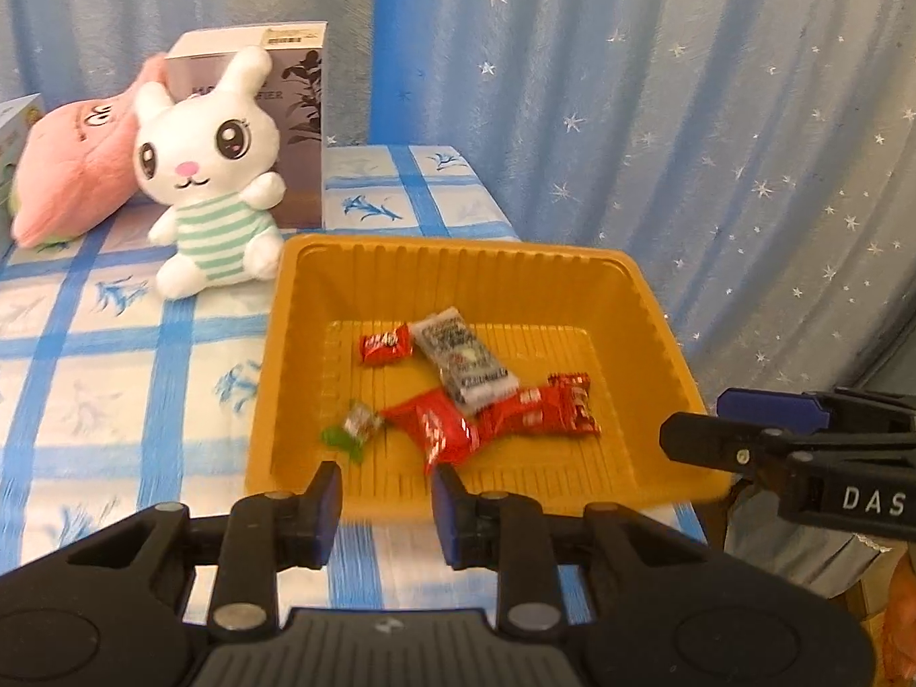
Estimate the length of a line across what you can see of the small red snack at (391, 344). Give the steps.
Physical size ≈ 3.9 cm
Edge pixels: (359, 355), (411, 339)
Size in the image = √((411 − 359)² + (355 − 339)²) = 54 px
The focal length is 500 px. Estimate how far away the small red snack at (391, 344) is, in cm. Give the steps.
Distance = focal length × physical size / size in the image = 500 × 3.9 / 54 = 36.1 cm
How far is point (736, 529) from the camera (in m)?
1.034
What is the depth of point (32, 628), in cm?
4.8
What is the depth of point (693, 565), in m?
0.064
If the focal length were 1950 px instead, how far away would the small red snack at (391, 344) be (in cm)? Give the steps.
Distance = focal length × physical size / size in the image = 1950 × 3.9 / 54 = 140.8 cm
